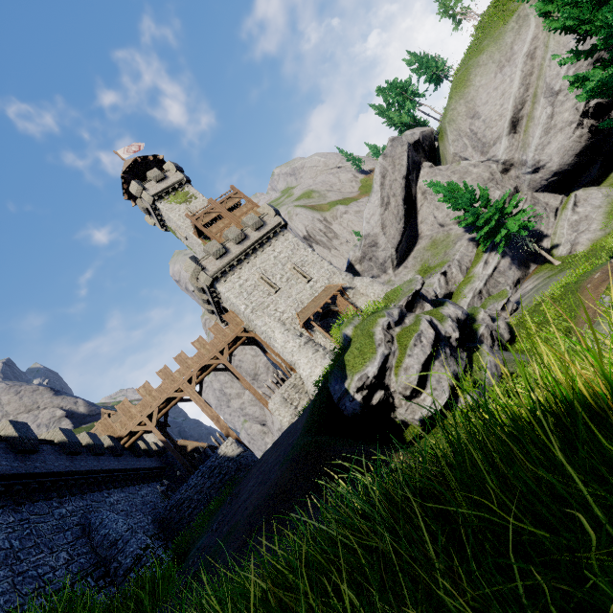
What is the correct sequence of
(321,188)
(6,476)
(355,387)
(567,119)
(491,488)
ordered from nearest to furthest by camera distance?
(491,488), (355,387), (6,476), (567,119), (321,188)

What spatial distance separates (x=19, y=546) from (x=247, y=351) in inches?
1809

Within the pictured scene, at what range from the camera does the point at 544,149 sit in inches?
1144

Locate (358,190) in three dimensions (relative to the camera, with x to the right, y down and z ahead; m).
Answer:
(11.03, -24.58, 64.75)

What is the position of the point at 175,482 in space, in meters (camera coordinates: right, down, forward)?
(-13.13, 17.65, 30.78)

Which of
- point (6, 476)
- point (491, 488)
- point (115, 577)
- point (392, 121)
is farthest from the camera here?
point (392, 121)

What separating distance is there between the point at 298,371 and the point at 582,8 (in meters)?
25.1

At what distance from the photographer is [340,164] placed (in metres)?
74.8

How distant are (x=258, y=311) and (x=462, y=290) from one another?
1955 cm

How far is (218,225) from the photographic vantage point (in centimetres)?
3288

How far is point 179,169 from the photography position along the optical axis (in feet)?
129

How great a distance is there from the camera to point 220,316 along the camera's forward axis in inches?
1417

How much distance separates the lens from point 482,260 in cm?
2942

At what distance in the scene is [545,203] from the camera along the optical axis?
101 feet

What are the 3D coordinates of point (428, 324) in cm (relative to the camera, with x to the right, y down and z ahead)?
(520, 75, 1304)

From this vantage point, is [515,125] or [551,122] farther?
[515,125]

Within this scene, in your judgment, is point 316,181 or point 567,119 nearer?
point 567,119

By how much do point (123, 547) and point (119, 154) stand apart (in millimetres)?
47163

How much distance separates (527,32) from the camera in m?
29.5

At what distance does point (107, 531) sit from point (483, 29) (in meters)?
57.8

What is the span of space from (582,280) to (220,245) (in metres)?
27.9

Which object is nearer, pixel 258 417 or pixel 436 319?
pixel 436 319

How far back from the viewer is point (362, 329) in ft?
46.4
